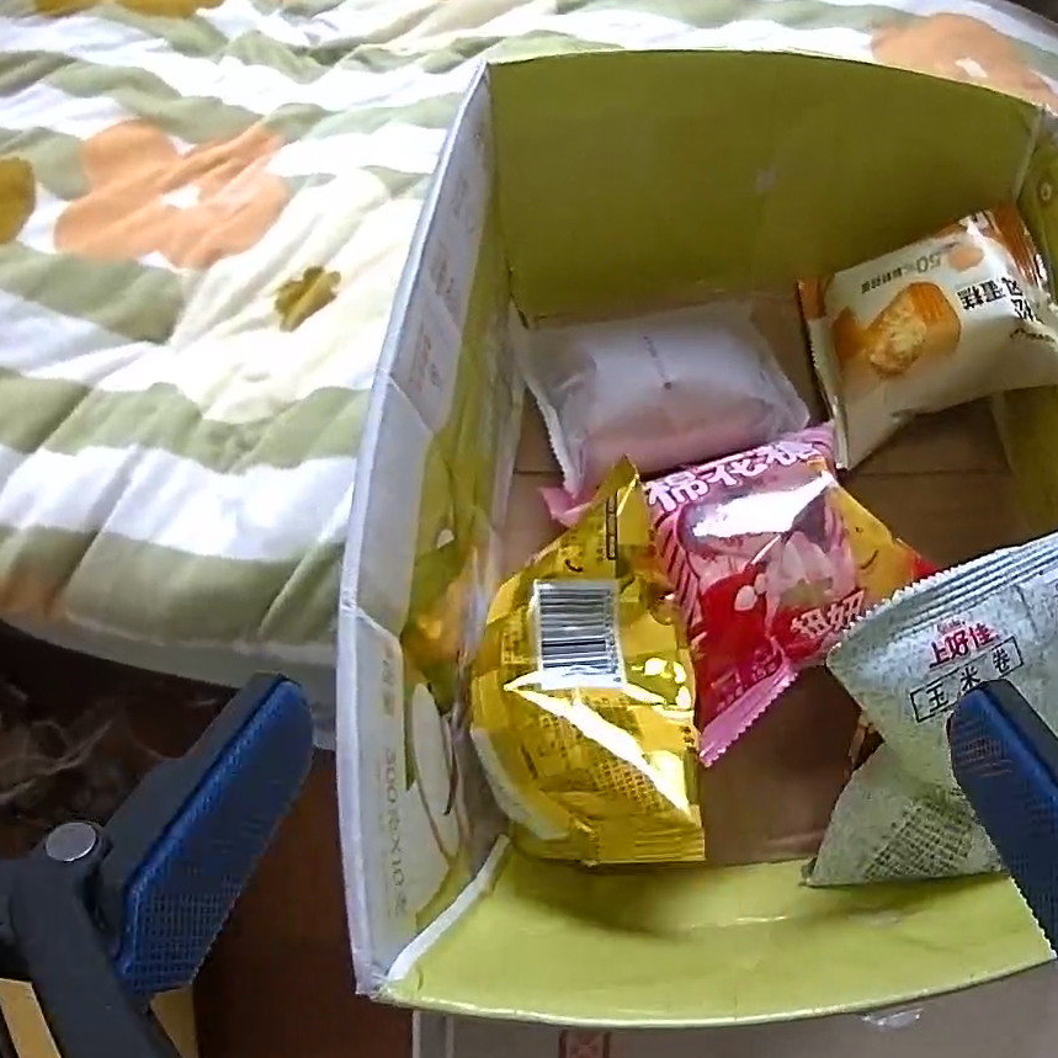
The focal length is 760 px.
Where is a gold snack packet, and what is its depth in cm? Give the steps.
Location: (584, 694)
Endpoints: (474, 672), (689, 658)
Apparent span = √((689 − 474)² + (672 − 658)²) = 215 px
Physical span ≈ 6.4 cm
Distance = focal length × physical span / apparent span = 760 × 6.4 / 215 = 22.6 cm
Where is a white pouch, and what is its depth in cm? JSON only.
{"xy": [673, 388], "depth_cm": 30.4}
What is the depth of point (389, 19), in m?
0.837
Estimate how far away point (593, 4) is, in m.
0.896
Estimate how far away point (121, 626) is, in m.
0.484
